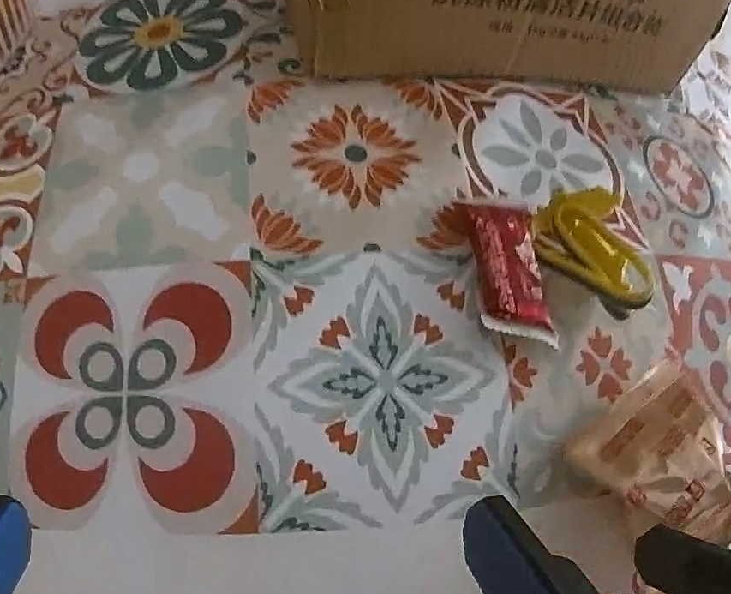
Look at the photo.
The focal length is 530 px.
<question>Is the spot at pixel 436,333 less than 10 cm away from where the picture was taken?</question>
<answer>no</answer>
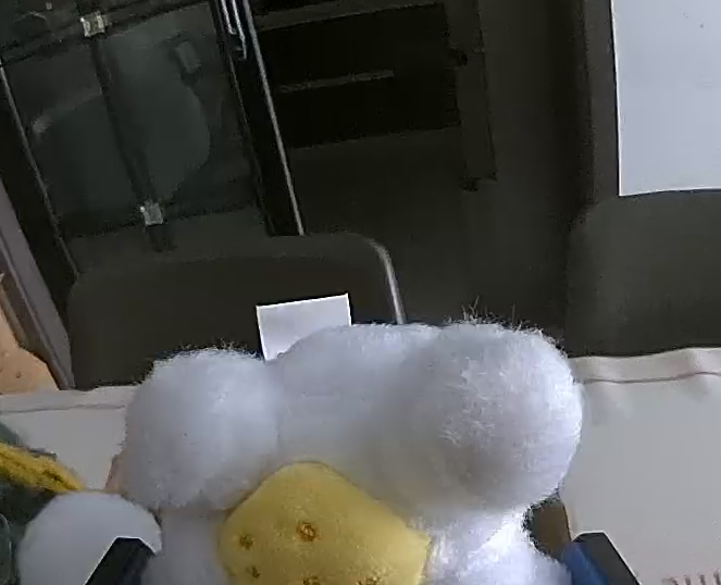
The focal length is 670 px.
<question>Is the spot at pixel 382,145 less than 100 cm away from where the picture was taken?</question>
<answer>no</answer>
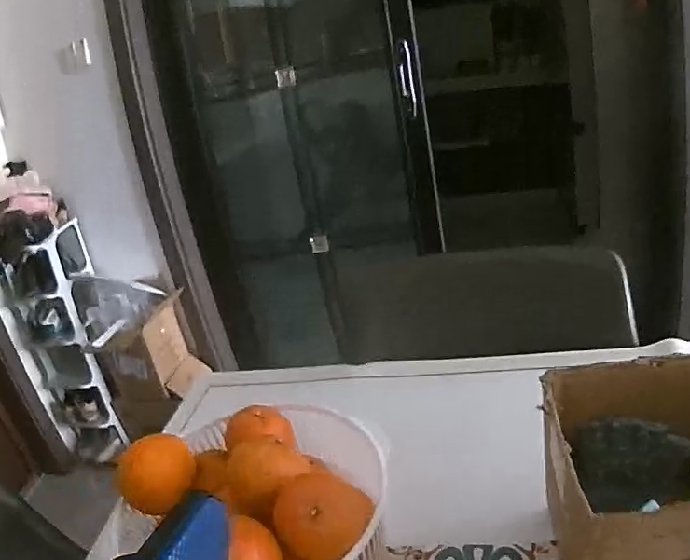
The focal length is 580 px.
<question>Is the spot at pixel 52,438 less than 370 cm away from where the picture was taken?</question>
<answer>yes</answer>
